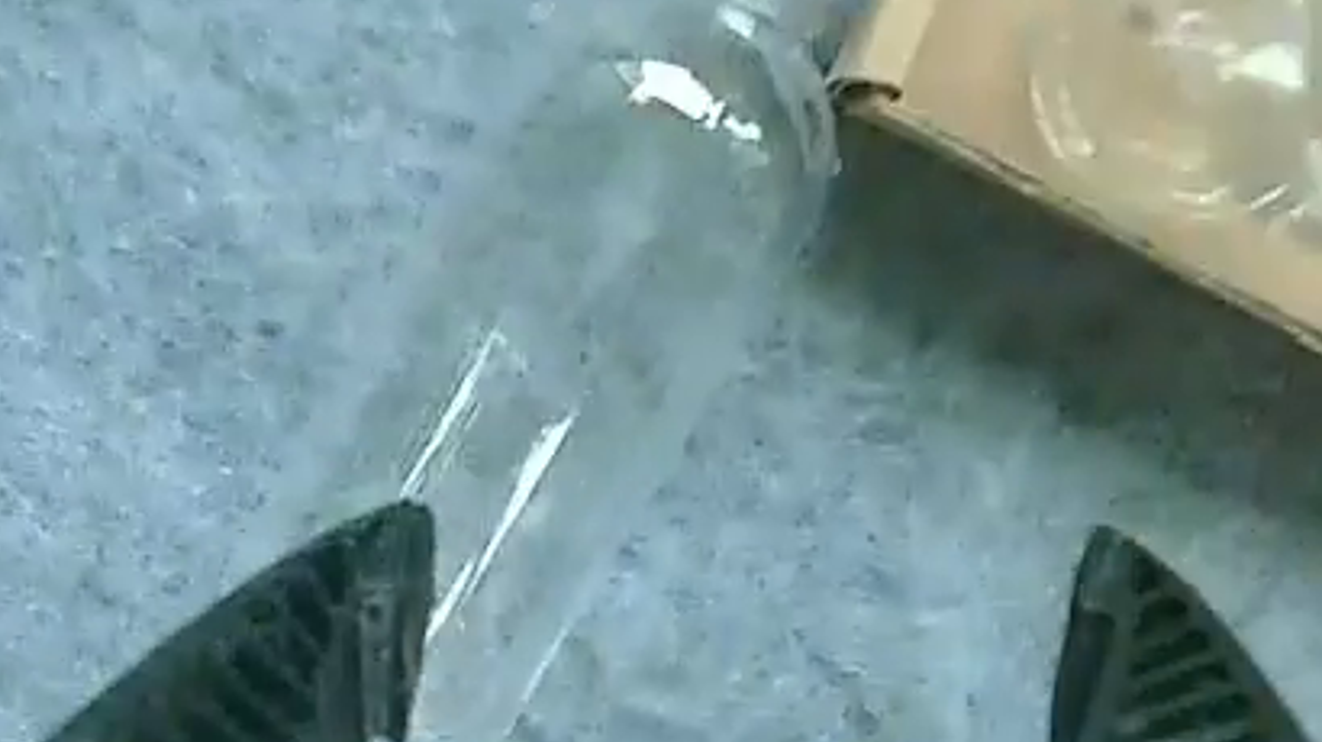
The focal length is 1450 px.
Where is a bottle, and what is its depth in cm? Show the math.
Pixel: (604, 266)
Edges: (434, 239), (707, 398)
Size in pixels = sqrt((707 - 434)^2 + (398 - 239)^2) = 316 px
Actual size: about 4.3 cm
Distance = focal length * actual size / size in pixels = 1450 * 4.3 / 316 = 19.7 cm
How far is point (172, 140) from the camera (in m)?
0.203
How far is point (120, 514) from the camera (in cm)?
20.9
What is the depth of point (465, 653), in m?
0.206
